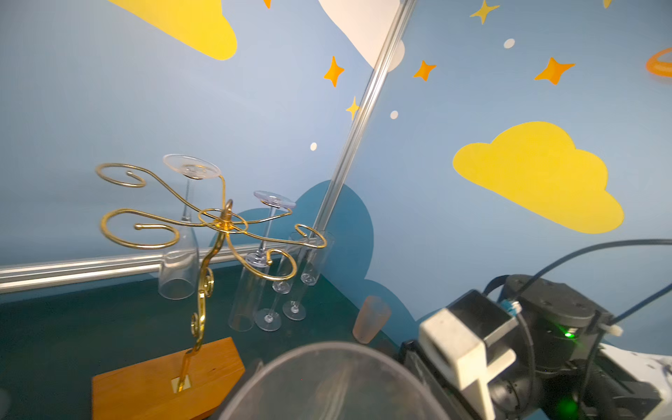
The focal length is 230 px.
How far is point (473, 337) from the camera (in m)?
0.142
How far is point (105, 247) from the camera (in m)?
0.476
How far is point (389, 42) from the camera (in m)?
0.700
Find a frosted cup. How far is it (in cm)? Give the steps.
Position in the image: (374, 312)
Edge pixels: (358, 314), (382, 326)
Size in the image = √((382 − 358)² + (326 − 314)²) = 27 px
Real size ≈ 7.0 cm
Distance = focal length × real size ÷ size in the image = 230 × 7.0 ÷ 27 = 59.6 cm
